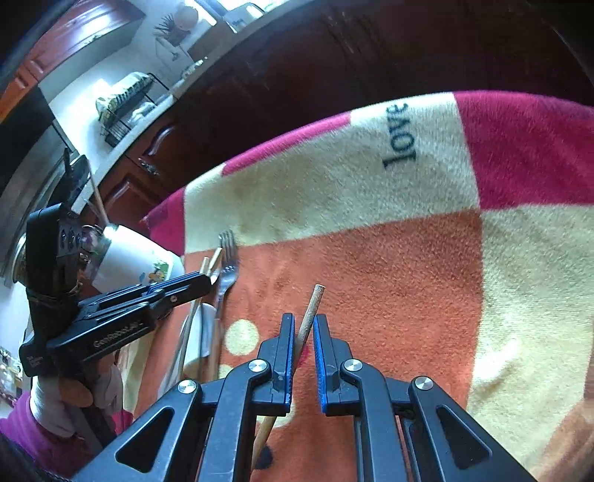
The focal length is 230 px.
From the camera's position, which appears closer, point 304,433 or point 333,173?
point 304,433

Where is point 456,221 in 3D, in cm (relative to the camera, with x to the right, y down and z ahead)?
(9.4, -2.4, 11.2)

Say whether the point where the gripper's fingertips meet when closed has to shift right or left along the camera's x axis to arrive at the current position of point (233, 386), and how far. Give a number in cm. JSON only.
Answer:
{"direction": "left", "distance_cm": 2.3}

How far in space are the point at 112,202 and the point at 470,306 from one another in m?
1.004

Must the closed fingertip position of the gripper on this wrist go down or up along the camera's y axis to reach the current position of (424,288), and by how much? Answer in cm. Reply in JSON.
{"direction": "up", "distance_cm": 2.2}

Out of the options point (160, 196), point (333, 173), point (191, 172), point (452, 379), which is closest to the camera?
point (452, 379)

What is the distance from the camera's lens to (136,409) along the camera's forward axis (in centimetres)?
21.4

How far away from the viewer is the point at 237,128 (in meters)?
0.915

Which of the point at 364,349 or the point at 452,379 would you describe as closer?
the point at 452,379

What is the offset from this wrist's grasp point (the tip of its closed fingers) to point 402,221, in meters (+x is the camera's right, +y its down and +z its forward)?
(0.065, -0.062, 0.005)

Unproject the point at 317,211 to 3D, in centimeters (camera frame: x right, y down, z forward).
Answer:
(1.5, -4.1, 17.8)

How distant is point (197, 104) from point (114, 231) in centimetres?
94.4

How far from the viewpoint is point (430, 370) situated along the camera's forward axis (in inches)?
3.77

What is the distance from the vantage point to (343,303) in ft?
0.470

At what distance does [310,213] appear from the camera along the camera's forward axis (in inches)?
7.18

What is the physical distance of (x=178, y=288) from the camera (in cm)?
16.5

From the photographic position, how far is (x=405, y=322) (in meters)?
0.116

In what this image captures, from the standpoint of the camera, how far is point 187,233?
0.995 ft

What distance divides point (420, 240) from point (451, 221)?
0.079 ft

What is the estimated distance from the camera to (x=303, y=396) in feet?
0.415

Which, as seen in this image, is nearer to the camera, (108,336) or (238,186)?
(108,336)

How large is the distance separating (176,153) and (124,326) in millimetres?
1035

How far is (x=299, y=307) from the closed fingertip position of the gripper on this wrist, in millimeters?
32

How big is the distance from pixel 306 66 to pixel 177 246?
73.9cm

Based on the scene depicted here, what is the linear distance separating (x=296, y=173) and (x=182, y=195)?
0.697 ft

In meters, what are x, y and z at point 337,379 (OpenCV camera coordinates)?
(0.015, 0.044, 0.077)

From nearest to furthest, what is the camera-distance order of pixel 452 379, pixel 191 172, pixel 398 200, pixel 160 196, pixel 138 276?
pixel 452 379
pixel 398 200
pixel 138 276
pixel 160 196
pixel 191 172
